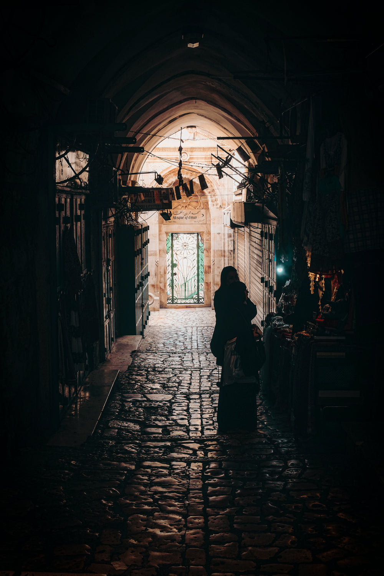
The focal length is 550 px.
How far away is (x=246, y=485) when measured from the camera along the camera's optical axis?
17.4ft

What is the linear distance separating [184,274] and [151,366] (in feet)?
36.2

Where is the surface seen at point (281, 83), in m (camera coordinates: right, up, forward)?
(1.27, 2.91, 7.79)

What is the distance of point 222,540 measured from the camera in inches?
166

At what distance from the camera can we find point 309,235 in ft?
20.2

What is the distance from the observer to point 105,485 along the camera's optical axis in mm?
5289

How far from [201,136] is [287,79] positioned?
45.0 feet

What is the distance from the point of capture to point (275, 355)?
814 centimetres

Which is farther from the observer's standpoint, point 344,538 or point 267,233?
point 267,233

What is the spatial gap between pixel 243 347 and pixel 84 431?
2.21 m

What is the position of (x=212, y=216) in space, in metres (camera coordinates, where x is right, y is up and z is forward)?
(0.76, 2.69, 20.78)

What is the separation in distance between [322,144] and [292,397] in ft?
9.84

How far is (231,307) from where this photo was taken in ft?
22.2

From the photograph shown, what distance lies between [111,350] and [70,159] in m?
5.01

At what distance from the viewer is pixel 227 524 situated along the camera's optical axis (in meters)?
4.49

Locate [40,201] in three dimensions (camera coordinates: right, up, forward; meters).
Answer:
(-1.82, 1.04, 6.61)

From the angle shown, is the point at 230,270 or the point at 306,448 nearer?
the point at 306,448

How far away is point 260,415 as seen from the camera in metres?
7.66

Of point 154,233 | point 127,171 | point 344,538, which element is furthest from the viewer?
point 154,233

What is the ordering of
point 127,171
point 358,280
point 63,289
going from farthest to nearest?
point 127,171 > point 63,289 > point 358,280

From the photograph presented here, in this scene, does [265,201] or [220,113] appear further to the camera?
[220,113]

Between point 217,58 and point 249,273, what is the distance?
7.36 m

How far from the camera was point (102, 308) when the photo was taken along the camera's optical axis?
10500mm
